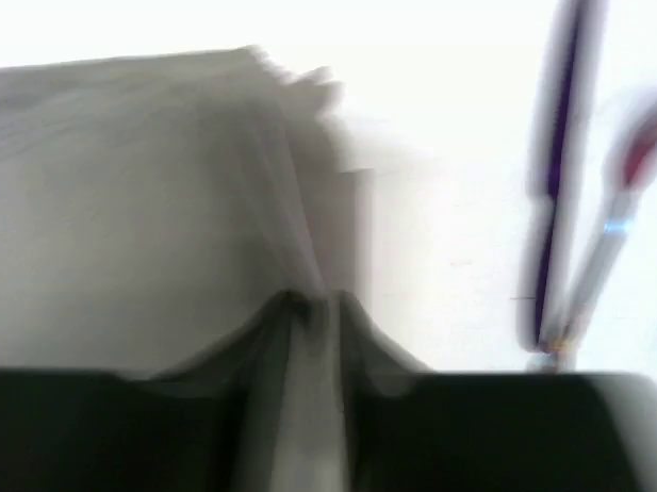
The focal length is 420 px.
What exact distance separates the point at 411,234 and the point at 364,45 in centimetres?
9.2

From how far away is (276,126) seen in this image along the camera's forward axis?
178 mm

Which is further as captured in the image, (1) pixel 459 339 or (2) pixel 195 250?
(1) pixel 459 339

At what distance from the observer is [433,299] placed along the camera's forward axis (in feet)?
0.751

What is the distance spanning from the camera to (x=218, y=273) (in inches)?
7.41

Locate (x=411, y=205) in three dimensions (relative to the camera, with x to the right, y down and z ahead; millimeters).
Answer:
(42, -20, 209)

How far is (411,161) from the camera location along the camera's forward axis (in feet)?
0.667

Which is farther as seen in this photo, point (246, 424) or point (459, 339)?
point (459, 339)

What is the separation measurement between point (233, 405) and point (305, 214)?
0.128m

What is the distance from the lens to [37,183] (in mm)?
160

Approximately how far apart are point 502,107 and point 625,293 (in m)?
0.161

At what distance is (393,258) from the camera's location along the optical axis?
0.215 metres

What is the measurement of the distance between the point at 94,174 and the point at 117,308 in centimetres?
5.8

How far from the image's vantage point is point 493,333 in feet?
0.813

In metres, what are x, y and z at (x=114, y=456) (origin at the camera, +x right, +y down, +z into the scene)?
(-0.021, 0.020, 0.039)

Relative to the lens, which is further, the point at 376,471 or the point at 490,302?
the point at 490,302

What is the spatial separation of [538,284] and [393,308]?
94mm

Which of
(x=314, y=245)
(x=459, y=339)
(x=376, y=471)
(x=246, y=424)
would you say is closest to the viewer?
(x=376, y=471)

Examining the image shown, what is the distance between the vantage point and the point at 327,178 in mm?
190

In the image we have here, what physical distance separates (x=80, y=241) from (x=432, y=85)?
16.9 cm

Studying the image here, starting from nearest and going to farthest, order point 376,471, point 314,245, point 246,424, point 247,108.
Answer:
point 376,471 < point 246,424 < point 247,108 < point 314,245

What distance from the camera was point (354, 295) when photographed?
0.213 meters

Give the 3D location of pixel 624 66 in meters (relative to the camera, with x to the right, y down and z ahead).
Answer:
(0.159, -0.096, 0.222)
